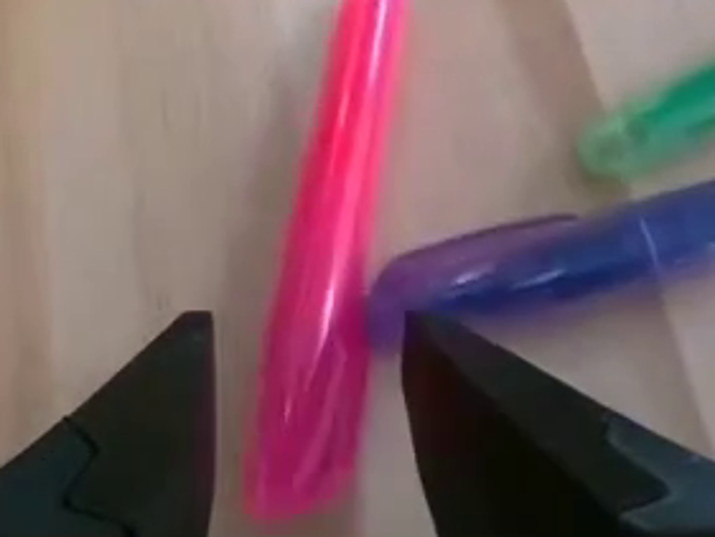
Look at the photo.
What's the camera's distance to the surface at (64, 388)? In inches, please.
5
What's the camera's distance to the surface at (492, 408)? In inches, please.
3
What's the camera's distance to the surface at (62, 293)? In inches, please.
5
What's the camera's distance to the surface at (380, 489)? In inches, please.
5
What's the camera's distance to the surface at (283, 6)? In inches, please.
6
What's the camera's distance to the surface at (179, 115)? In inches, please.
5
